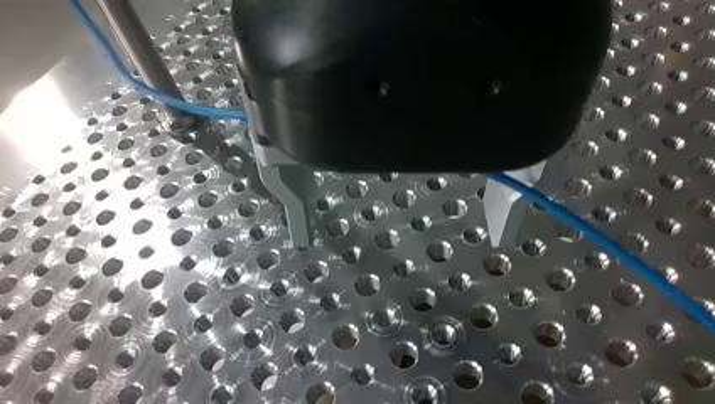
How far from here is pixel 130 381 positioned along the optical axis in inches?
6.76

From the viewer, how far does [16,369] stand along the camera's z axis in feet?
0.60

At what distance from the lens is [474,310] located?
0.17 metres

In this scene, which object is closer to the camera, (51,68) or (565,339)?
(565,339)

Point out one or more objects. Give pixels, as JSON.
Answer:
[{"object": "cable", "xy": [623, 256]}]

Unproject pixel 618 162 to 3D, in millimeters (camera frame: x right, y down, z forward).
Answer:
(95, -21, 192)

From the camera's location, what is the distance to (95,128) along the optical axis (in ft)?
0.85

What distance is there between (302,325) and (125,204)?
10.5 centimetres

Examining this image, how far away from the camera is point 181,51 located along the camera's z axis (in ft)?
0.95

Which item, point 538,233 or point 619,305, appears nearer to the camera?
point 619,305

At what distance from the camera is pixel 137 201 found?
223 mm

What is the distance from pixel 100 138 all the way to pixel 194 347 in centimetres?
13.5

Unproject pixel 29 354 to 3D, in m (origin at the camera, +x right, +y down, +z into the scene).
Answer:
(-0.120, 0.049, 0.185)

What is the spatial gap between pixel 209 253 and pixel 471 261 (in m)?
0.10

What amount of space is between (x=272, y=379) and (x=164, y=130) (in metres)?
0.14

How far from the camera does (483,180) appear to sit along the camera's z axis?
19.7 centimetres

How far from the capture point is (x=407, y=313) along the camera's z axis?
17.0 centimetres
